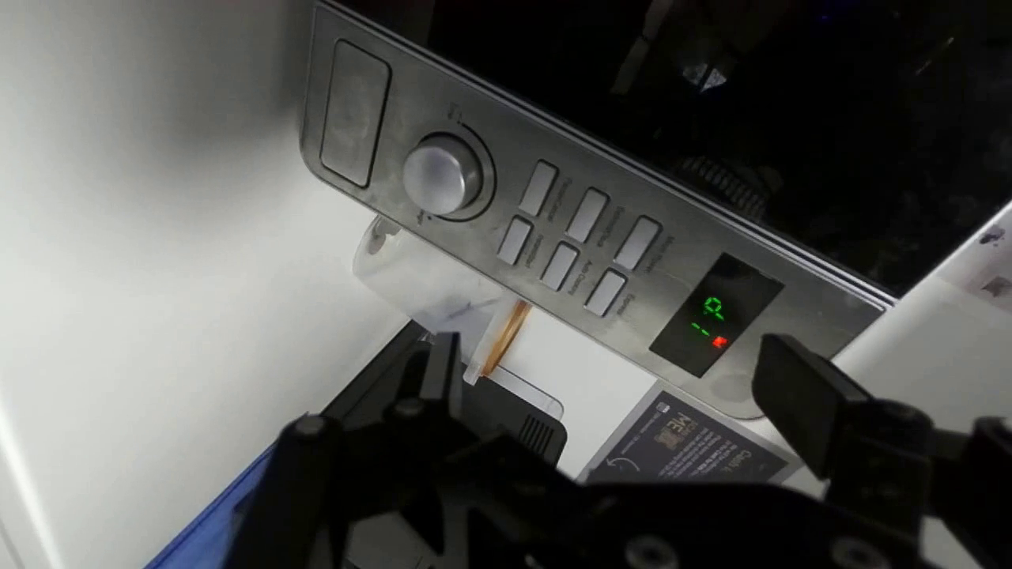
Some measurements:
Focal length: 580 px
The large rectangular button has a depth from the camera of 244 millimeters.
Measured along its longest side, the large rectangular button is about 58 millimeters.
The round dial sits 228 millimeters from the camera.
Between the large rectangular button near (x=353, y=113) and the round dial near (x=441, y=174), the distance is 51 millimeters.
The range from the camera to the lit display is 219 millimeters.
